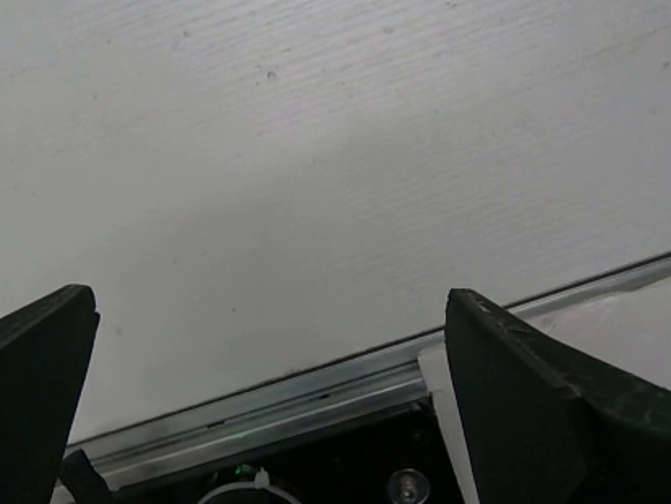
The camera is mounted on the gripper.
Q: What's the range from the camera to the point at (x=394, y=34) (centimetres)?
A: 27.2 centimetres.
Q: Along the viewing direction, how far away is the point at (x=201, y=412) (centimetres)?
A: It's 31.0 centimetres away.
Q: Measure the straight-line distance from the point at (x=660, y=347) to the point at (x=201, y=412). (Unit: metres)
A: Approximately 0.213 metres.
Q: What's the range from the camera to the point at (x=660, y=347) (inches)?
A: The point at (x=660, y=347) sits about 11.6 inches away.
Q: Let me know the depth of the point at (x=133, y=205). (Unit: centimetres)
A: It's roughly 28.9 centimetres from the lens.
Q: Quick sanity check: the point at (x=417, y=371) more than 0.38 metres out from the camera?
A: No.
